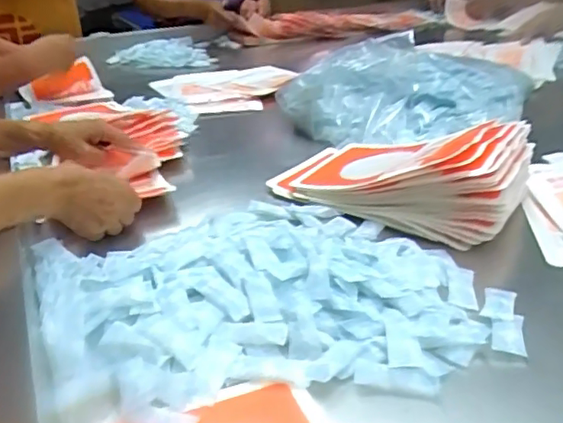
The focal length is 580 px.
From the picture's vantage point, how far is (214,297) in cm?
56.3

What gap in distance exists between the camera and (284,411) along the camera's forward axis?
451mm

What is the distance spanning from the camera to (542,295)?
0.613 metres

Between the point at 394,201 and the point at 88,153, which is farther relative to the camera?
the point at 88,153

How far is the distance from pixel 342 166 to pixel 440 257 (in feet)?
0.854

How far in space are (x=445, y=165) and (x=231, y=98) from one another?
0.741 meters

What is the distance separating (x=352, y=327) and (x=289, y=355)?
0.063 meters

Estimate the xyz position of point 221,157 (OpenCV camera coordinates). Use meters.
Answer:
(-0.102, -0.092, 0.998)

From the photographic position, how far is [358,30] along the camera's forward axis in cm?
197.3

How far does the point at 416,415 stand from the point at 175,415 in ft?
1.165

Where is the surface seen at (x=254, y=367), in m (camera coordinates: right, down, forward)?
(-0.023, 0.131, 0.490)

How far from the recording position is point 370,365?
0.488 meters

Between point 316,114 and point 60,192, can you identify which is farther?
point 316,114

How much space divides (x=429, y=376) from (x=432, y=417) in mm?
250

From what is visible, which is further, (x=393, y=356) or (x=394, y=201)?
(x=394, y=201)

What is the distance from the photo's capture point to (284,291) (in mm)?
574

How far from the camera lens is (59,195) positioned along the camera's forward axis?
65.5 centimetres

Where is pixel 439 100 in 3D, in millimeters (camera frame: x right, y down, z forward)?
(266, -187, 982)

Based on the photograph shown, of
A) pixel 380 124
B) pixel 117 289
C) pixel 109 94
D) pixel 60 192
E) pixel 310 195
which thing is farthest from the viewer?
pixel 109 94

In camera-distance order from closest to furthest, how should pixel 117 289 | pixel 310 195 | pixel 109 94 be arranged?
pixel 117 289 < pixel 310 195 < pixel 109 94

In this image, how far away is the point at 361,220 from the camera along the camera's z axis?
732 mm

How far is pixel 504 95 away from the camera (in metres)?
0.961

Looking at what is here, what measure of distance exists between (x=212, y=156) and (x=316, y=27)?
1.079m
